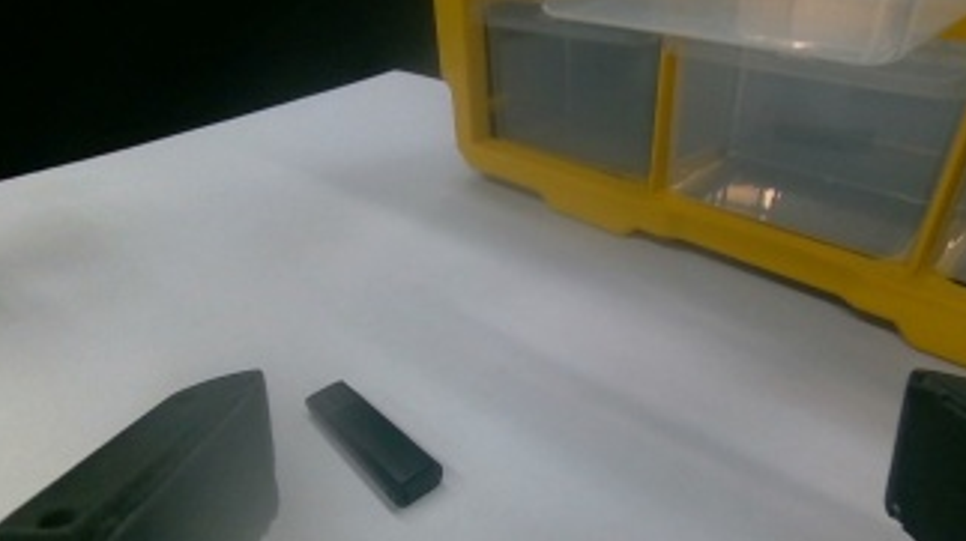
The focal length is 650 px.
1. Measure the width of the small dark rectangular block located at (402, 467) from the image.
I'd estimate 1.6 centimetres.
